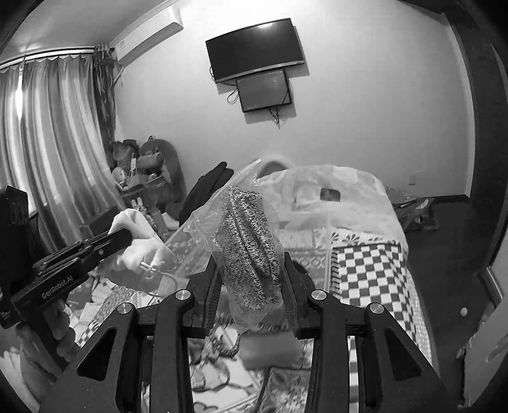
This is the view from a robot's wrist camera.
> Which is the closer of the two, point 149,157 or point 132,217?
point 132,217
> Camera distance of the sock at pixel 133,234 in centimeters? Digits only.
17.2
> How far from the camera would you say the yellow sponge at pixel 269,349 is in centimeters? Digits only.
15.7
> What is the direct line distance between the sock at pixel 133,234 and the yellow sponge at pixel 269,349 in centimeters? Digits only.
17.6
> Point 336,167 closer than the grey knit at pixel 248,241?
no
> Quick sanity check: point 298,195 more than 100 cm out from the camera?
no
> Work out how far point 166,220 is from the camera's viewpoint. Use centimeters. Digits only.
120.5
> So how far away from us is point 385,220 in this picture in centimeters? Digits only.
54.9
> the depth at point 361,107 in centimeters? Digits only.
119.2
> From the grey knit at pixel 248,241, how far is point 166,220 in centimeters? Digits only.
122.3
